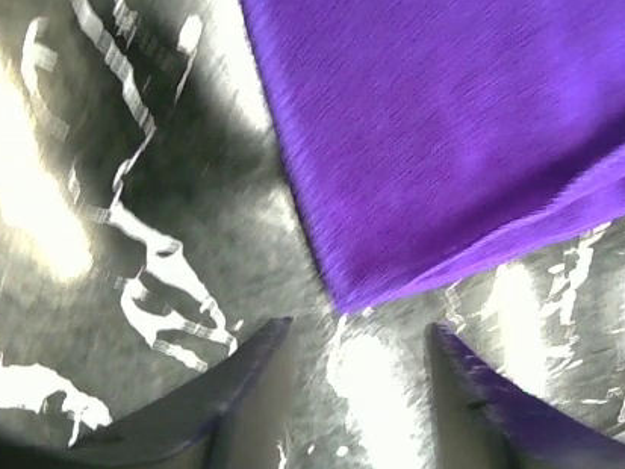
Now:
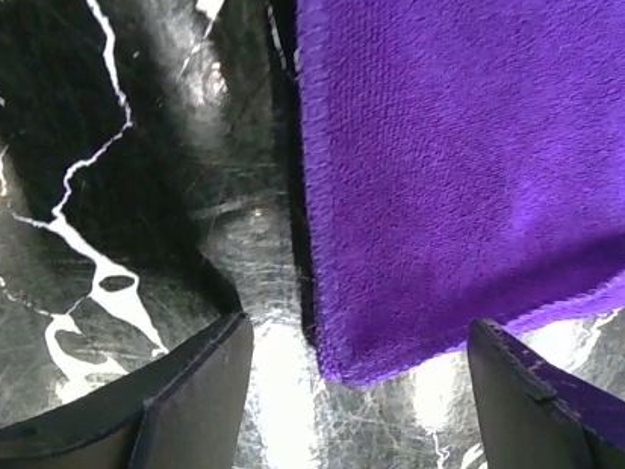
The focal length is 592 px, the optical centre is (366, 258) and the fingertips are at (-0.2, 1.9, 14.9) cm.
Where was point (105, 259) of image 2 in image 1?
[155, 234]
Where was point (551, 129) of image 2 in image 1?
[477, 79]
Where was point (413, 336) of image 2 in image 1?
[399, 265]
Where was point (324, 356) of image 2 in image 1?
[326, 288]
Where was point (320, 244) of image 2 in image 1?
[306, 200]
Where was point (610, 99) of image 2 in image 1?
[521, 45]
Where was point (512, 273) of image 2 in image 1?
[482, 200]
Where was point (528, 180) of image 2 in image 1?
[471, 123]
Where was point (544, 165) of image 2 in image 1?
[481, 109]
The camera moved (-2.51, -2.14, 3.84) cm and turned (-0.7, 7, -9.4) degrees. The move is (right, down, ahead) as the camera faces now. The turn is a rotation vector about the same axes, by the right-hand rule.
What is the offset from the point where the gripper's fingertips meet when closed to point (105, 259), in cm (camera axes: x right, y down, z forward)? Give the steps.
Same point in image 1: (155, 234)
Lens distortion: small
Without the rotation = (155, 234) rotated by (0.7, -7, 9.4) degrees = (77, 183)
Shift in y = 183 - 259 = -76 px
Pixels from centre = 183 - 258 = -75 px
Depth = (focal length × move down - pixels from centre × move ahead) / shift = (592 × (-2.14) - (-75) × 3.84) / (-76) = (-1266.88 - (-288)) / (-76) = -978.88 / (-76) = 12.9 cm
Right of the camera = (x - centre x) × depth / focal length = (105 - 366) × 12.9 / 592 = -5.7 cm
Down from the camera = (y - centre y) × depth / focal length = (259 - 258) × 12.9 / 592 = 0.0 cm
Offset = (right, down, depth) - fingertips = (-5.7, 0.0, 12.9) - (-0.2, 1.9, 14.9) = (-5.5, -1.9, -2.0) cm
Would closing now pinch that exact spot? no
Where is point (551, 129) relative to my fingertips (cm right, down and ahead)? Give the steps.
Same point in image 1: (477, 79)
Lens distortion: small
Without the rotation = (477, 79) rotated by (0.7, -7, 9.4) degrees = (432, 89)
Shift in x = 432 - 551 = -119 px
Pixels from centre = 432 - 366 = 66 px
Depth = (focal length × move right - pixels from centre × move ahead) / shift = (592 × (-2.51) - 66 × 3.84) / (-119) = (-1485.92 - 253.44) / (-119) = -1739.36 / (-119) = 14.6 cm
Right of the camera = (x - centre x) × depth / focal length = (551 - 366) × 14.6 / 592 = 4.6 cm
Down from the camera = (y - centre y) × depth / focal length = (129 - 258) × 14.6 / 592 = -3.2 cm
Offset = (right, down, depth) - fingertips = (4.6, -3.2, 14.6) - (-0.2, 1.9, 14.9) = (4.8, -5.1, -0.3) cm
Would closing now pinch that exact spot? no
